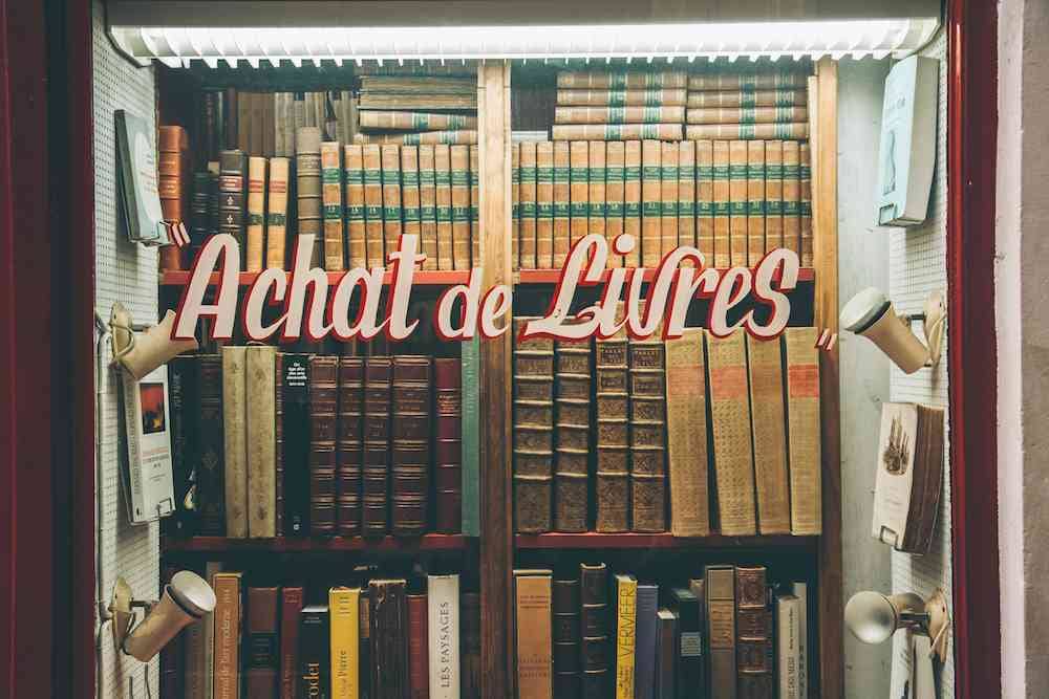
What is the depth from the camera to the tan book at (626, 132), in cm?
160.8
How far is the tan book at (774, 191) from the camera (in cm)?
159.0
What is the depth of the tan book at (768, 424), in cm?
160.4
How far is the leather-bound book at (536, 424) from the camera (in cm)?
161.8
